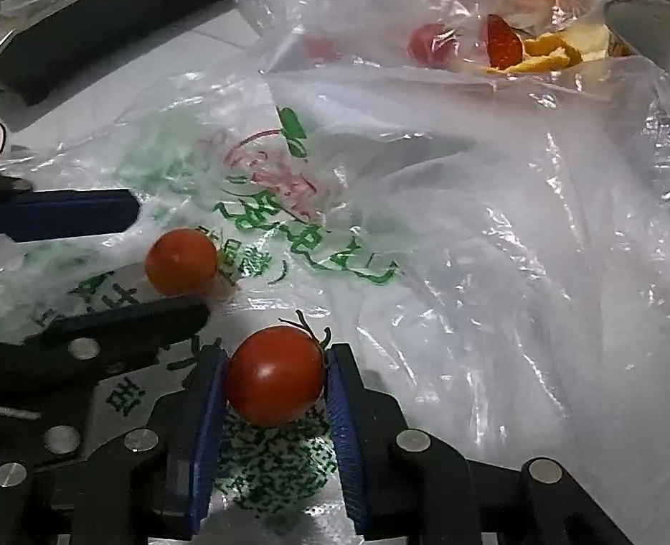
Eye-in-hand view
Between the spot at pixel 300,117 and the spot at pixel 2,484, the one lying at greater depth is the spot at pixel 300,117.
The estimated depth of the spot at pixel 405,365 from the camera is 14.4 cm.
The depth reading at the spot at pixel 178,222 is 19.5 cm.
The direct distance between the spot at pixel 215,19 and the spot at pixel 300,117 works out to 29.0 cm.
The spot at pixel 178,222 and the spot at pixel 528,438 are 16.9 cm apart.
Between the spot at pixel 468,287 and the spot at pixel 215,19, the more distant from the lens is the spot at pixel 215,19.
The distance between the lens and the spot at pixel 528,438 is 11.7 cm.
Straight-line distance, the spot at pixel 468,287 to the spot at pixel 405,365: 3.3 cm.
